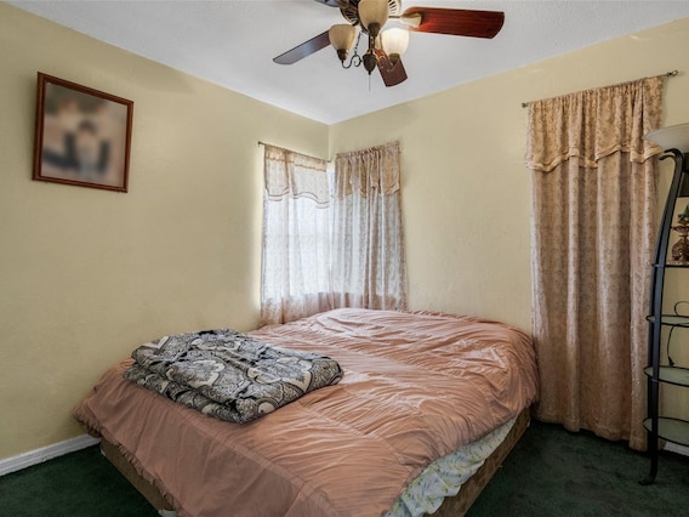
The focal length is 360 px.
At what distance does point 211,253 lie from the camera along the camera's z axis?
2925 millimetres

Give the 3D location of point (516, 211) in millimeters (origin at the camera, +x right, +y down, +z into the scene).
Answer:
(1287, -349, 2661)

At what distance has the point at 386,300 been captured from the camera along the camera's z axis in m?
3.37

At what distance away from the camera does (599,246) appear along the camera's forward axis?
87.8 inches

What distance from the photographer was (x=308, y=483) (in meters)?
1.05

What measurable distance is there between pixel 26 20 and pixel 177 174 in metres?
1.10

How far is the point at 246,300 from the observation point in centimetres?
315

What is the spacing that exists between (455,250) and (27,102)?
295 centimetres

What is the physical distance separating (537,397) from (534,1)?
2424 mm

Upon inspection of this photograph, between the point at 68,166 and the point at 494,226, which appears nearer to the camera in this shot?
the point at 68,166

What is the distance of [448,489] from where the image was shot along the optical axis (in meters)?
1.34

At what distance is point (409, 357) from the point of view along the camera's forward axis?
2184mm

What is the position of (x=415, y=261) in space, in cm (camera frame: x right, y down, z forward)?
(64, 3, 324)

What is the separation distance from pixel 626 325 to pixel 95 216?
3.38 meters

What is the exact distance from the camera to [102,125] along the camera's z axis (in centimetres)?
234

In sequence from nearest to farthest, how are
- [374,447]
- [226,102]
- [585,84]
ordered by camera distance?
[374,447] → [585,84] → [226,102]

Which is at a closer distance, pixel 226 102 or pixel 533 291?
pixel 533 291

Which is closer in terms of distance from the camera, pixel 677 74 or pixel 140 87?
pixel 677 74

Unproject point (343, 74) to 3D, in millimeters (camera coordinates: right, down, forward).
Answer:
(1, -1408, 2784)

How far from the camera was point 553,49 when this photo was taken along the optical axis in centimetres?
238

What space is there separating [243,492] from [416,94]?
3.05m

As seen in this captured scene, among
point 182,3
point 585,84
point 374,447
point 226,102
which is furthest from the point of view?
point 226,102

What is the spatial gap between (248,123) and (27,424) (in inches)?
99.9
